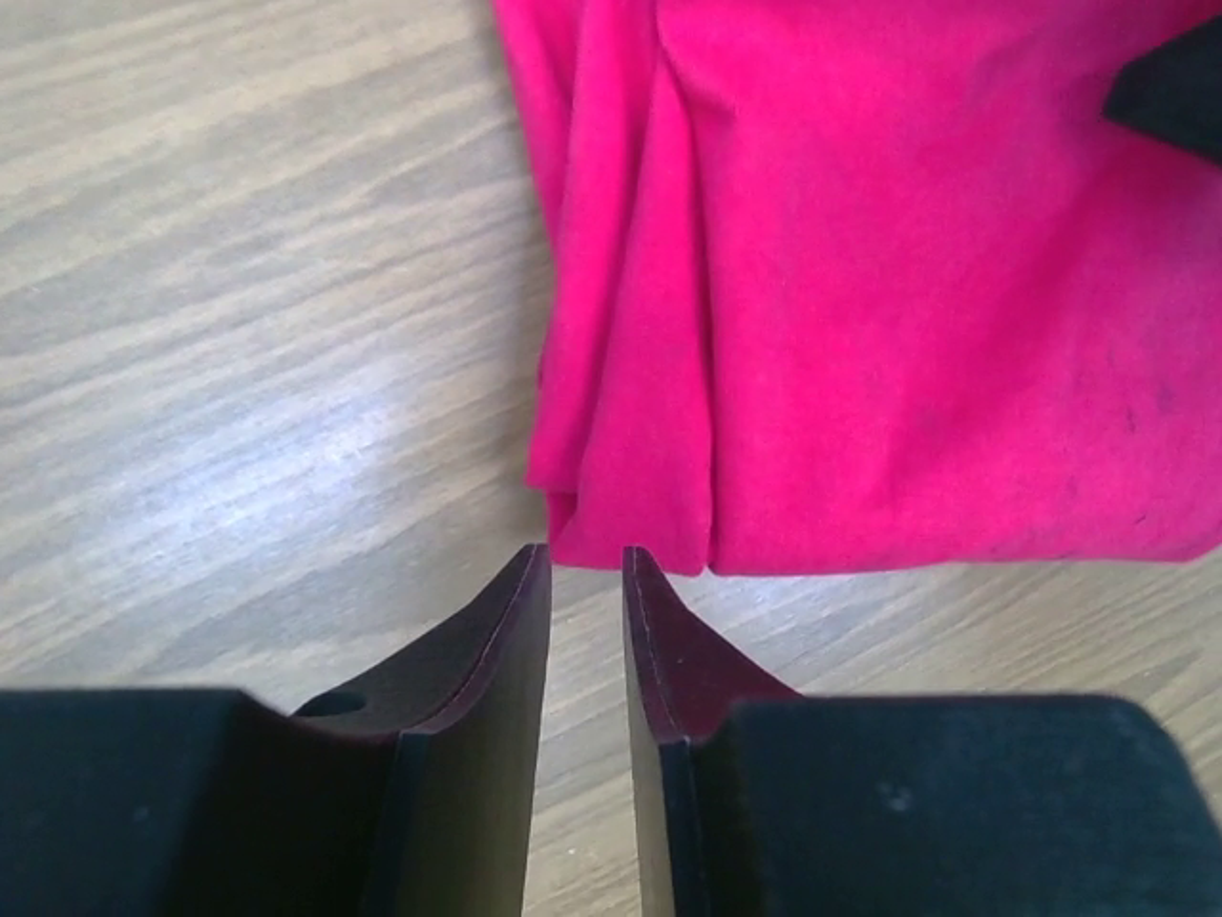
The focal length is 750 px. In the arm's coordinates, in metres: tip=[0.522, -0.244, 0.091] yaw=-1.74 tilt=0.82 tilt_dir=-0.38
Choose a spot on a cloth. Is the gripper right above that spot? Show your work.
Cloth: at (888, 314)
Where the gripper would land: (553, 526)
Offset right in the picture ≈ 0.084 m
Offset up in the picture ≈ 0.054 m
Picture right, in the arm's axes = (cos(yaw), sin(yaw)) = (cos(-1.74), sin(-1.74)) = (-0.168, -0.986)
Picture up, in the arm's axes = (-sin(yaw), cos(yaw)) = (0.986, -0.168)
Move = offset right × picture right + offset up × picture up = 0.084 × (-0.168, -0.986) + 0.054 × (0.986, -0.168) = (0.039, -0.092) m
Goal = tip + move = (0.522, -0.244) + (0.039, -0.092) = (0.561, -0.336) m
Length of the move = √(0.039² + (-0.092)²) = 0.100 m
Lined up (within 0.02 m)? 0.100 ≥ 0.02, so no
